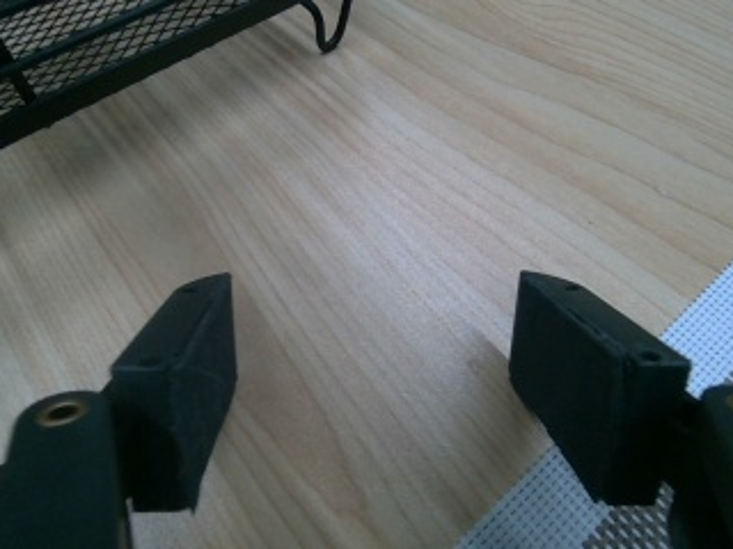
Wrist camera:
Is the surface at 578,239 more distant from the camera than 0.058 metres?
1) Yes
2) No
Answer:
1
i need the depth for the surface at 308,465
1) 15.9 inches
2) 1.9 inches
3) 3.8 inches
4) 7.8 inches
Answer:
3
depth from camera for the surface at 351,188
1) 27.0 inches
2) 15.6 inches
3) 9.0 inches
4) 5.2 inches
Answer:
4
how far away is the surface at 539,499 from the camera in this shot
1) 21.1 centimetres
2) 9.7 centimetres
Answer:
2
